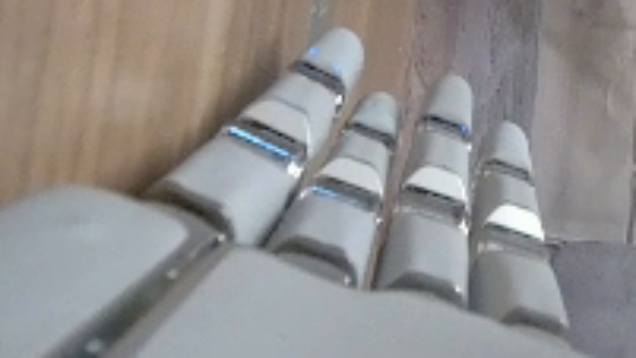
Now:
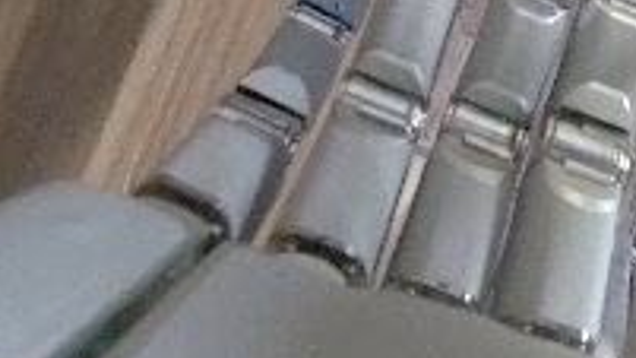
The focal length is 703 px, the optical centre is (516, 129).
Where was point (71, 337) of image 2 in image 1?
on the gripper
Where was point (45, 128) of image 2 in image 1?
out of view
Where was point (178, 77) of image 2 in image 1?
hidden
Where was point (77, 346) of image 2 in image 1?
on the gripper
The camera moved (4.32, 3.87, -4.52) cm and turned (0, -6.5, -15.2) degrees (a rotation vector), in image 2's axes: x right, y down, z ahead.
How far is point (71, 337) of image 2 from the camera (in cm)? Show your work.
In image 1: it moves with the camera, so can't triangulate
Depth by eye ≈ 6.2 cm
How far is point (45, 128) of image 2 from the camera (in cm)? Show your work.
In image 1: out of view, so can't triangulate
Depth by eye ≈ 17.6 cm
